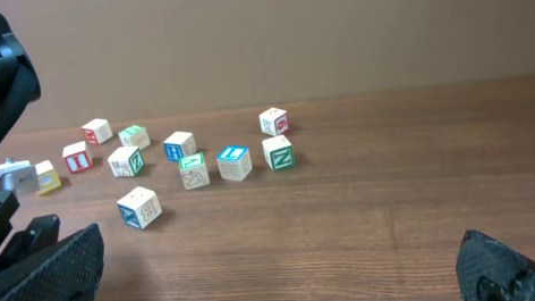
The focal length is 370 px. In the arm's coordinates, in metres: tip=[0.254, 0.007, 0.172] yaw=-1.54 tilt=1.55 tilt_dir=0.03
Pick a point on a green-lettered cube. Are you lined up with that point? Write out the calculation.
Green-lettered cube: at (278, 147)
Spot straight below the gripper: below the image
Gap right in the image ≈ -0.027 m
Gap up in the image ≈ 0.318 m
Image right, in the arm's axes = (cos(yaw), sin(yaw)) = (cos(-1.54), sin(-1.54)) = (0.031, -1.000)
Image up, in the arm's axes = (-sin(yaw), cos(yaw)) = (1.000, 0.031)
Move = gap right × image right + gap up × image up = -0.027 × (0.031, -1.000) + 0.318 × (1.000, 0.031) = (0.317, 0.037) m
Goal = tip + move = (0.254, 0.007) + (0.317, 0.037) = (0.571, 0.044) m
Distance to move = √(0.317² + 0.037²) = 0.319 m
Lined up (within 0.02 m)? 0.319 ≥ 0.02, so no
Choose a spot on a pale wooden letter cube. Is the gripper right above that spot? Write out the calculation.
Pale wooden letter cube: at (192, 164)
Spot straight below the gripper: below the image
Gap right in the image ≈ -0.132 m
Gap up in the image ≈ 0.301 m
Image right, in the arm's axes = (cos(yaw), sin(yaw)) = (cos(-1.54), sin(-1.54)) = (0.031, -1.000)
Image up, in the arm's axes = (-sin(yaw), cos(yaw)) = (1.000, 0.031)
Move = gap right × image right + gap up × image up = -0.132 × (0.031, -1.000) + 0.301 × (1.000, 0.031) = (0.297, 0.141) m
Goal = tip + move = (0.254, 0.007) + (0.297, 0.141) = (0.551, 0.148) m
Distance to move = √(0.297² + 0.141²) = 0.329 m
Lined up (within 0.02 m)? 0.329 ≥ 0.02, so no
